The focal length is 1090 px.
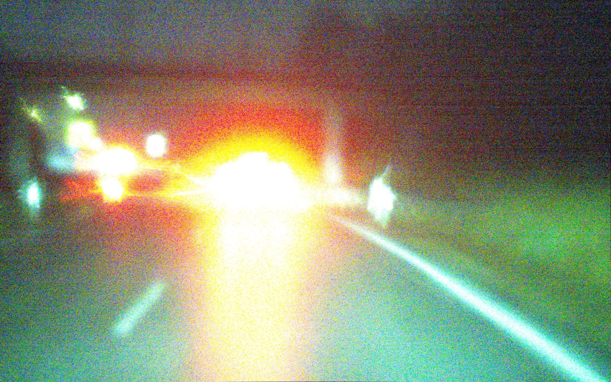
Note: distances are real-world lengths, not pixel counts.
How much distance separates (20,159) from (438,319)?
3956 centimetres

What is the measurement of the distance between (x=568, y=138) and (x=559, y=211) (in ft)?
24.0

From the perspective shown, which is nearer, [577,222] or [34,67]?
[577,222]

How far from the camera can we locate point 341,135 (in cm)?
5973

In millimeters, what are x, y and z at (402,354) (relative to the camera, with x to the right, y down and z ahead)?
(820, 1372, 9009)

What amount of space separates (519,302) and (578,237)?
25.5ft

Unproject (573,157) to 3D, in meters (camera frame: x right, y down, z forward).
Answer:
(7.47, -0.83, 30.12)

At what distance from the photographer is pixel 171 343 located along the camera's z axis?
964 cm

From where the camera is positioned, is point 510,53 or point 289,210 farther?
point 510,53

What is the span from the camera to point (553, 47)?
107 ft

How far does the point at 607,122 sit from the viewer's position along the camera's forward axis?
2690cm

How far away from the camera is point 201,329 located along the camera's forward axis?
10248mm

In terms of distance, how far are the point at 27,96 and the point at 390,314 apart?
130 ft

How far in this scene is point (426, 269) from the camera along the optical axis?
1687 cm

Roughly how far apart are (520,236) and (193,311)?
1316 cm

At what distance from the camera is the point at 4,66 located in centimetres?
4471

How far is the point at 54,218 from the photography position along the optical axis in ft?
96.4

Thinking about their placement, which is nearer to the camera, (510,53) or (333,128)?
(510,53)

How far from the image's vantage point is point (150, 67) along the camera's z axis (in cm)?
4802

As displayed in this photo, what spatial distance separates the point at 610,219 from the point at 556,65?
44.7ft

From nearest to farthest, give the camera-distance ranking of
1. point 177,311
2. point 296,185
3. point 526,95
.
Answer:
point 177,311, point 296,185, point 526,95

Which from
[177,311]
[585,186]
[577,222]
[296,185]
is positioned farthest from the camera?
[296,185]

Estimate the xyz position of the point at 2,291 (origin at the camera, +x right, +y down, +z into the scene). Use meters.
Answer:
(-3.78, 1.30, 13.66)
